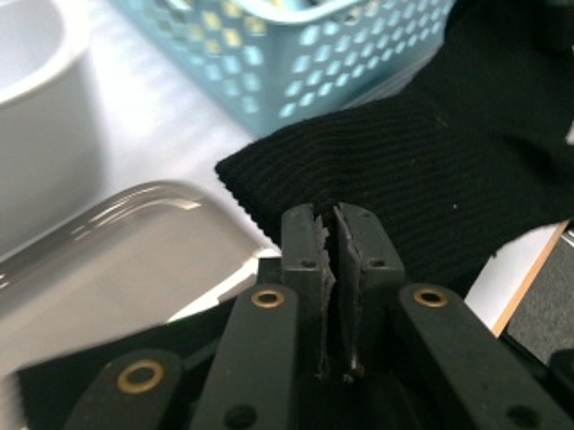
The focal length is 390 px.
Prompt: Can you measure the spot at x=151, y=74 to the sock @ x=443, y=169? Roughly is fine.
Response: approx. 0.18 m

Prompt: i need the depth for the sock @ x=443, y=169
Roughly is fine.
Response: approx. 0.15 m

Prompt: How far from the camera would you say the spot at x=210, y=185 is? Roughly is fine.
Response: approx. 0.20 m

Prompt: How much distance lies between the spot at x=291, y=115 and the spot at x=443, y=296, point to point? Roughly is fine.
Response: approx. 0.16 m

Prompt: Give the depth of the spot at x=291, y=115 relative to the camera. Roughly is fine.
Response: approx. 0.22 m

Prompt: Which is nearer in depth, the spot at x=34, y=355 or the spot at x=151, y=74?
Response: the spot at x=34, y=355

